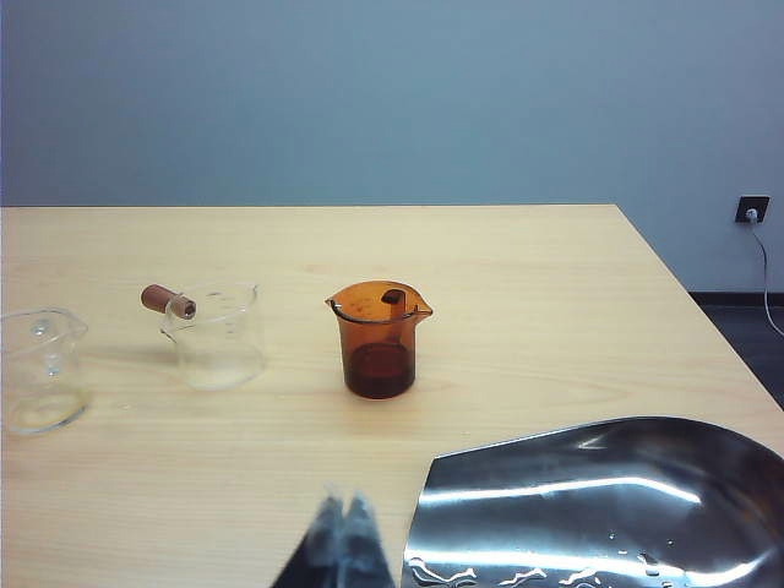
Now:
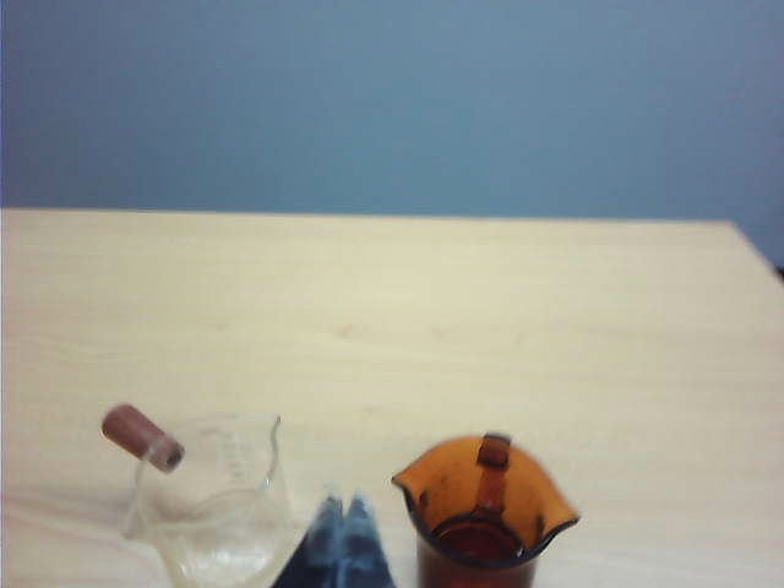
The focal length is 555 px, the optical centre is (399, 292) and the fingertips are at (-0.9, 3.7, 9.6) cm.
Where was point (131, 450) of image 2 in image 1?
[159, 308]
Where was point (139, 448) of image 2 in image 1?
[164, 304]
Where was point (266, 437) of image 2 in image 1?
[249, 294]
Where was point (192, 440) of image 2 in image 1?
[201, 299]
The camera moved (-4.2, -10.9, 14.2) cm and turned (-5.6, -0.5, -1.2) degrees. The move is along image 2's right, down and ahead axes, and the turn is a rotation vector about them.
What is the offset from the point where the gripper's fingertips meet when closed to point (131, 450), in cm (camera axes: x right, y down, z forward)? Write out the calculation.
Same point in image 1: (159, 308)
Lens distortion: small
Corrected for the turn = (159, 308) rotated by (5.6, 0.5, 1.2) degrees = (164, 249)
Shift in y = 249 - 450 = -201 px
Pixels from centre = 249 - 292 = -43 px
Depth = (focal length × move down - pixels from centre × move ahead) / shift = (555 × (-10.9) - (-43) × 14.2) / (-201) = (-6049.5 - (-610.6)) / (-201) = -5438.9 / (-201) = 27.1 cm
Right of the camera ≈ -12.9 cm
Down from the camera ≈ 7.6 cm
From the fingertips = (right, down, depth) - fingertips = (-12.9, 7.6, 27.1) - (-0.9, 3.7, 9.6) = (-12.0, 3.9, 17.5) cm
Between the fingers? no
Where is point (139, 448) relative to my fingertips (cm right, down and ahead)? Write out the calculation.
Same point in image 1: (164, 304)
Lens distortion: small
Corrected for the turn = (164, 304) rotated by (5.6, 0.5, 1.2) degrees = (169, 245)
Shift in y = 245 - 448 = -203 px
Pixels from centre = 245 - 292 = -47 px
Depth = (focal length × move down - pixels from centre × move ahead) / shift = (555 × (-10.9) - (-47) × 14.2) / (-203) = (-6049.5 - (-667.4)) / (-203) = -5382.1 / (-203) = 26.5 cm
Right of the camera = (x - centre x) × depth / focal length = (139 - 399) × 26.5 / 555 = -12.4 cm
Down from the camera = (y - centre y) × depth / focal length = (448 - 292) × 26.5 / 555 = 7.4 cm
From the fingertips = (right, down, depth) - fingertips = (-12.4, 7.4, 26.5) - (-0.9, 3.7, 9.6) = (-11.5, 3.7, 16.9) cm
Between the fingers? no
